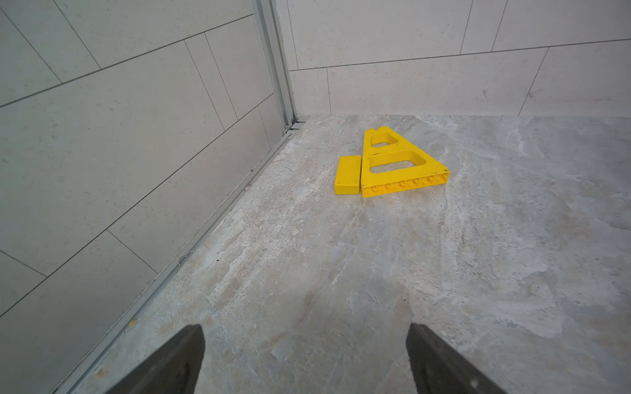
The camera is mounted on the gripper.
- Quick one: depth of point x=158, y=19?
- Somewhere near 25.6 cm.
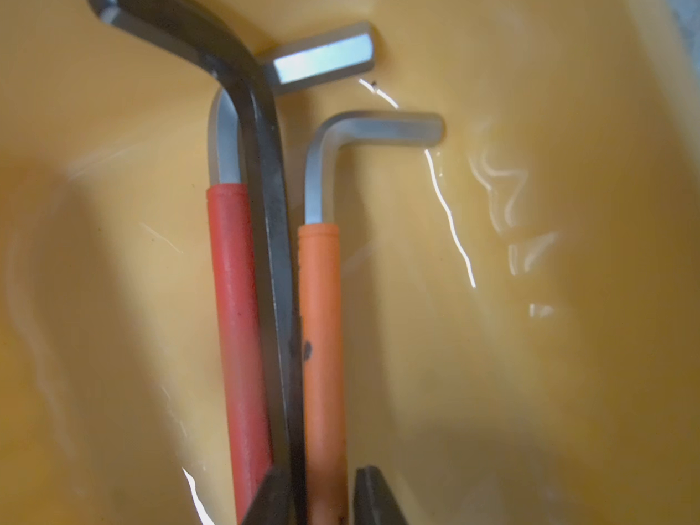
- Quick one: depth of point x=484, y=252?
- Somewhere near 11.5 cm.
